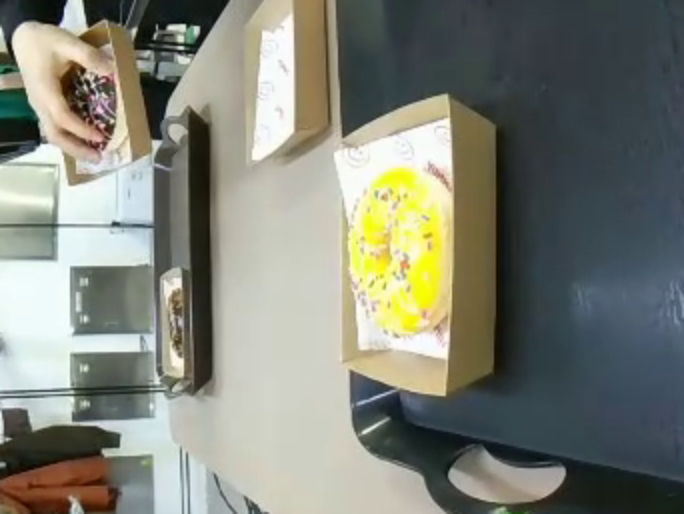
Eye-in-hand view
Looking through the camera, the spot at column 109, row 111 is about 64.9 centimeters away.
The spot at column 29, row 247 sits 402.5 centimeters from the camera.
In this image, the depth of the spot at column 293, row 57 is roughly 56.3 centimeters.
